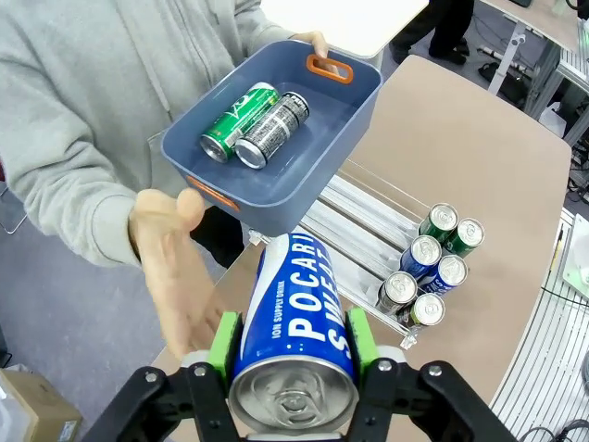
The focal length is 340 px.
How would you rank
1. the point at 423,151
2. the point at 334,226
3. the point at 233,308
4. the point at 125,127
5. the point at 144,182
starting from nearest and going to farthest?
the point at 125,127 < the point at 144,182 < the point at 233,308 < the point at 334,226 < the point at 423,151

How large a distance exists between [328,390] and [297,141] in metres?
0.441

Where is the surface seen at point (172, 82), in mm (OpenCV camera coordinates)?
(-194, -220, 477)

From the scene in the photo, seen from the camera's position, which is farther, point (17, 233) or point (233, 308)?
point (17, 233)

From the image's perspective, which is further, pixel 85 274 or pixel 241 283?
pixel 85 274

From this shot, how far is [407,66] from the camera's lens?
2.919 ft

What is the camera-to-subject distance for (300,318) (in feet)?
0.398

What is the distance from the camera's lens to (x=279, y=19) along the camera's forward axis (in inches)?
40.78

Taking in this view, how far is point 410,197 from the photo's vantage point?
70.5cm

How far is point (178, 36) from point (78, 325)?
1.659 metres

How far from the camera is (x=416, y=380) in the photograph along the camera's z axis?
98mm

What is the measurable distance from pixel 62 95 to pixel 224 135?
0.816 feet

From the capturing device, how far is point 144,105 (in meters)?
0.461

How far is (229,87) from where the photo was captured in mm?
474

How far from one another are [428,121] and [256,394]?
83.8 centimetres

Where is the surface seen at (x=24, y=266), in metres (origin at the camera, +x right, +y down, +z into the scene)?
(-1.744, 0.290, 1.634)

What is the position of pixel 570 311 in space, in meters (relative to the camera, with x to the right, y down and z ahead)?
(0.775, 0.254, 0.680)

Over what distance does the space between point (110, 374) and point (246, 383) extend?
1704mm

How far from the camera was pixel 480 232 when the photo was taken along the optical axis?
51.3cm

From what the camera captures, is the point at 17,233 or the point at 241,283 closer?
the point at 241,283

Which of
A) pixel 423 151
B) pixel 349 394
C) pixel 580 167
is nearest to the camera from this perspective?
pixel 349 394

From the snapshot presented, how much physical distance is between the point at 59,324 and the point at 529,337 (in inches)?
82.59

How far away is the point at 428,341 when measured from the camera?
0.576m
